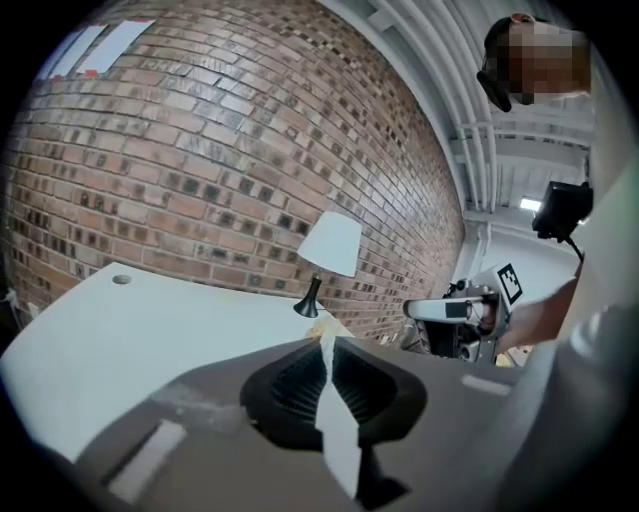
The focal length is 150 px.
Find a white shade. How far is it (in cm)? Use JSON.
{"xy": [331, 246], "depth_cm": 44.4}
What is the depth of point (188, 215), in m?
0.36
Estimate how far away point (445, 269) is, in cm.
196.2
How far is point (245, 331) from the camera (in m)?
0.32
